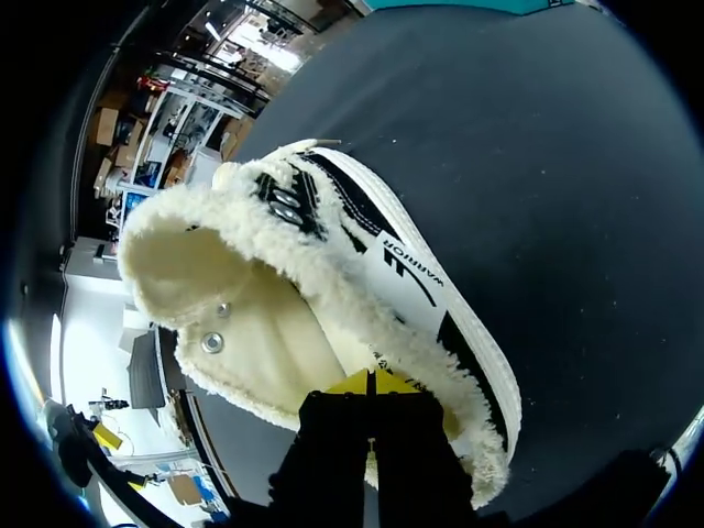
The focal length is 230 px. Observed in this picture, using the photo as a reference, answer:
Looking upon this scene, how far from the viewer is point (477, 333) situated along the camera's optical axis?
8.1 cm

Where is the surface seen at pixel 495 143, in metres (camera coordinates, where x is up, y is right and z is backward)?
(0.081, 0.076, -0.104)

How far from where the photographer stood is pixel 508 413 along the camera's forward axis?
6.2cm

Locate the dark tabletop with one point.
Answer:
[550, 144]

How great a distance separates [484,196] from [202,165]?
1.536 meters

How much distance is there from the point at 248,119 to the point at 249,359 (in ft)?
5.487

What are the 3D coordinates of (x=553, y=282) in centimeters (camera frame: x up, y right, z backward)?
(-0.1, 8.9, -8.4)

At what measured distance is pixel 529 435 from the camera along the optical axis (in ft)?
0.253

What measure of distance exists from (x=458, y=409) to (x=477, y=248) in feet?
0.266

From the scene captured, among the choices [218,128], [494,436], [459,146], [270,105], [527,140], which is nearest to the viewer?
[494,436]

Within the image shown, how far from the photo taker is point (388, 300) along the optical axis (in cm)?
6.6

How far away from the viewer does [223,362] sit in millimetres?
81

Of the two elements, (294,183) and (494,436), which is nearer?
(494,436)

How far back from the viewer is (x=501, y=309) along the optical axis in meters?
0.099

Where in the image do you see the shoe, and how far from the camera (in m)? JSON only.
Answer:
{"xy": [413, 288], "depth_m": 0.074}

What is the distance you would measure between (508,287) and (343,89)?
256 mm

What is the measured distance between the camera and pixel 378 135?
6.14 inches

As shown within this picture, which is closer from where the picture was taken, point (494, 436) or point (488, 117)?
point (494, 436)

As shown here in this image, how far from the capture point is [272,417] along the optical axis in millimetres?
81
